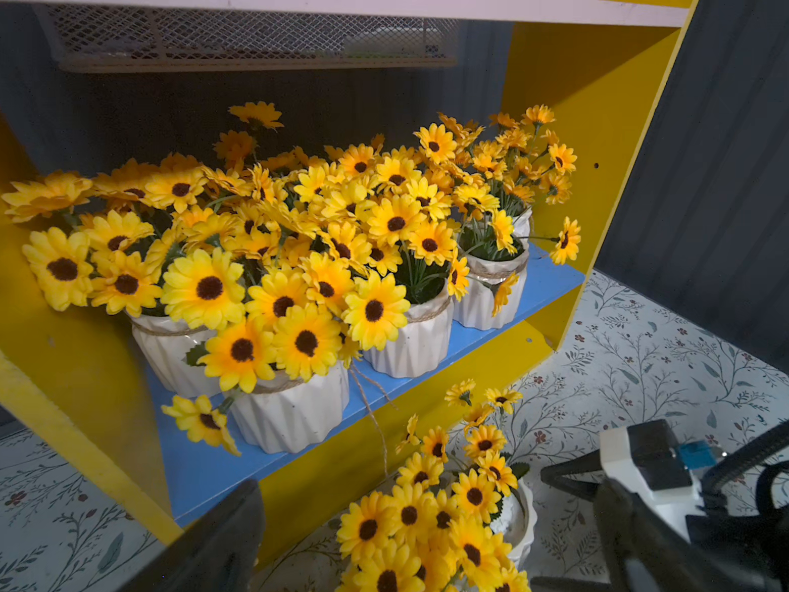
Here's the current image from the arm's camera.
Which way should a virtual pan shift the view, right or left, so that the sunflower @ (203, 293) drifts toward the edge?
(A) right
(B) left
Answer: (A)
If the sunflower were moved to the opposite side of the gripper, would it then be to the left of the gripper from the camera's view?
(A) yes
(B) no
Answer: (B)
